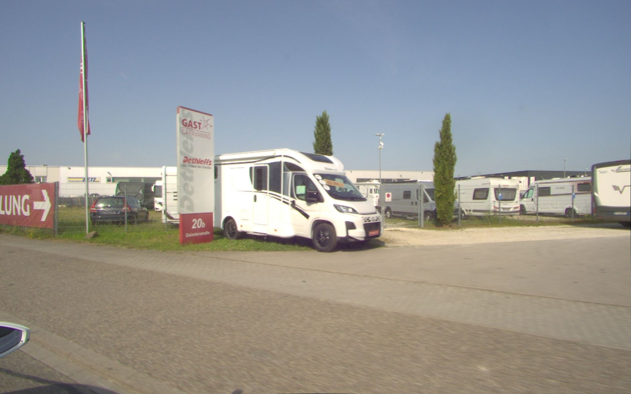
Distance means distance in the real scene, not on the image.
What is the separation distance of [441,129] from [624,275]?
11.0 metres

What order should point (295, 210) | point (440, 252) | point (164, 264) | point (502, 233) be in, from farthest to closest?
point (502, 233) → point (295, 210) → point (440, 252) → point (164, 264)

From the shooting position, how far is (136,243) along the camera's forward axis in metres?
9.73

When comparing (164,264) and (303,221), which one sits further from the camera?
(303,221)

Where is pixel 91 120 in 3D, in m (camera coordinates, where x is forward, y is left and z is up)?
(12.37, 8.61, 3.02)

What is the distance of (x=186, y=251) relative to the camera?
28.0 feet

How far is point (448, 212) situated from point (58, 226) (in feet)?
53.8

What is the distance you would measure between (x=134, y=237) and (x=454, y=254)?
9.88 metres

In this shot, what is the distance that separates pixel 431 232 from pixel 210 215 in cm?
865

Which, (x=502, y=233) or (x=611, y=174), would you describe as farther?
(x=611, y=174)

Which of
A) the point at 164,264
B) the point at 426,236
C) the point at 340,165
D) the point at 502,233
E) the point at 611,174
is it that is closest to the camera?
the point at 164,264

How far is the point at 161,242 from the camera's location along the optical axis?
9.91 meters

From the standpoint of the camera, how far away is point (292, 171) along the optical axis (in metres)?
9.19

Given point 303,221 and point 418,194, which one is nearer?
point 303,221

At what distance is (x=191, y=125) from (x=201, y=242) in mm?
3440

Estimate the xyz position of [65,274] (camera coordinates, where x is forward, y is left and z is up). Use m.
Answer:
(6.41, 4.96, -1.37)

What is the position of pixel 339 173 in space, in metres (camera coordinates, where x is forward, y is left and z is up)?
(9.74, -0.73, 0.86)

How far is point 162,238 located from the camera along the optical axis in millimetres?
10666

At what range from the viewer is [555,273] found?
584 cm

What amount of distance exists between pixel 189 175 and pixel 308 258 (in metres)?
4.77

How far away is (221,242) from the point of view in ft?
32.3

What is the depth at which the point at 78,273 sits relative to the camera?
649 centimetres

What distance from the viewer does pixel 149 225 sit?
15549 mm
